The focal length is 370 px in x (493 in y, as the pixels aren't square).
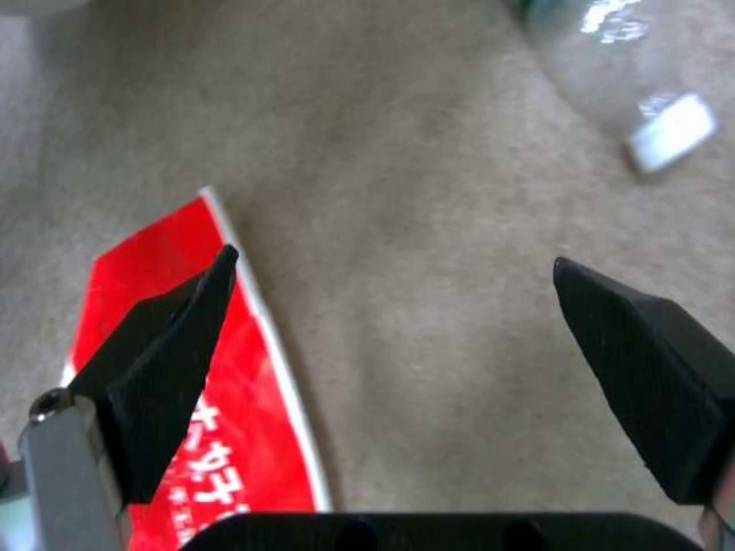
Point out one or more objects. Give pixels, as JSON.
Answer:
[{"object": "packet", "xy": [249, 390]}, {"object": "bottle", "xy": [628, 68]}]

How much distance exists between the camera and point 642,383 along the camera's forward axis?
0.08m

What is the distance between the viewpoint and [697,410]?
0.07 meters

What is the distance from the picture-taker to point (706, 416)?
0.07 meters

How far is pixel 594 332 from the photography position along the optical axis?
101 millimetres
